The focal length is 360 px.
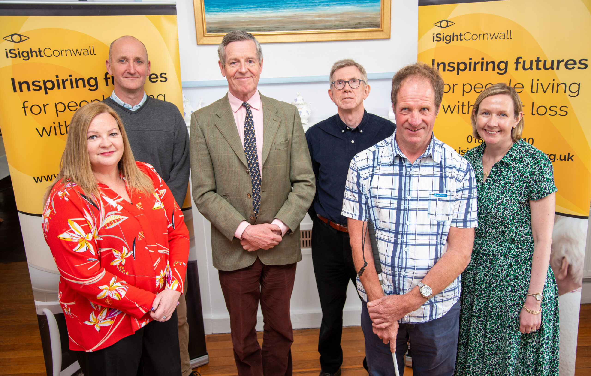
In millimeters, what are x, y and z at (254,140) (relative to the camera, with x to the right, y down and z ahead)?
(-206, -237, 1830)

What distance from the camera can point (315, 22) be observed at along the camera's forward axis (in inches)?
106

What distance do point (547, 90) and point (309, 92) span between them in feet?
5.02

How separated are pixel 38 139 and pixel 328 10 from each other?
2087mm

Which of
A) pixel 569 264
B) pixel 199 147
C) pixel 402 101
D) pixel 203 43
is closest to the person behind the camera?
pixel 402 101

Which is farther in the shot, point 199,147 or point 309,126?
point 309,126

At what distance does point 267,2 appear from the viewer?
265 centimetres

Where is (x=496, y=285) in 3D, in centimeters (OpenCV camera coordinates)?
(91, 44, 164)

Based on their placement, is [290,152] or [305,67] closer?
[290,152]

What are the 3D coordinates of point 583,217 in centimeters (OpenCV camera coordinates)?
(170, 18, 215)

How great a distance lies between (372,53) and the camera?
2766 mm

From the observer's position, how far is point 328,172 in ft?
6.74

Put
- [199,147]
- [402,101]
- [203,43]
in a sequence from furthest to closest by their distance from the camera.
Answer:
[203,43] → [199,147] → [402,101]

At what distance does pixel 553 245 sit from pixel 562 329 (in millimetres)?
500

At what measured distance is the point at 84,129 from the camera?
1.40 meters

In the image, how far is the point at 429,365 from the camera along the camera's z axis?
145 centimetres

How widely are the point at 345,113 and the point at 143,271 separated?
1342mm

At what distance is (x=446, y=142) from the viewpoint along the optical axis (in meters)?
2.33

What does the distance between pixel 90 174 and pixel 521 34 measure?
2.38 m

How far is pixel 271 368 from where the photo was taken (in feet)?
6.57

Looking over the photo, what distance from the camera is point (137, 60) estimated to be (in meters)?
1.98

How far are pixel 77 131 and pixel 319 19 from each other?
195cm

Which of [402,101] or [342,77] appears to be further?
[342,77]
